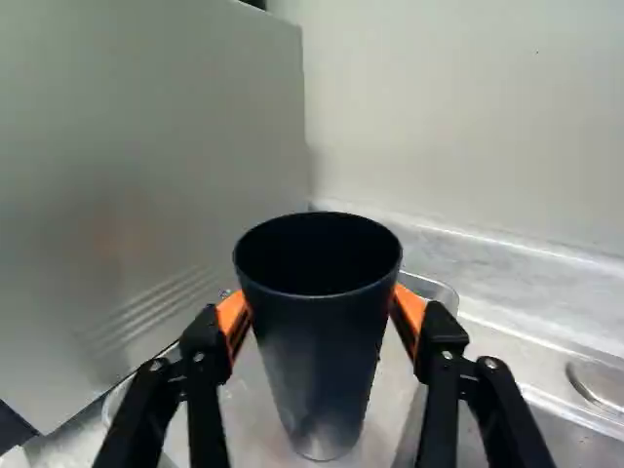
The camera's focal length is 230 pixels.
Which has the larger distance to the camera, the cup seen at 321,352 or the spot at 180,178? spot at 180,178
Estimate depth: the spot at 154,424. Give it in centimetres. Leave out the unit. 9.8
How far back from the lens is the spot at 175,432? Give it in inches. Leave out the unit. 7.6
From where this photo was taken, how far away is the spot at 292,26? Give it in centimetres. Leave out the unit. 25.6
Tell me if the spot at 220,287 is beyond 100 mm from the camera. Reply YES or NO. YES.
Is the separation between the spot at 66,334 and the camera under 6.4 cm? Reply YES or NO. NO.
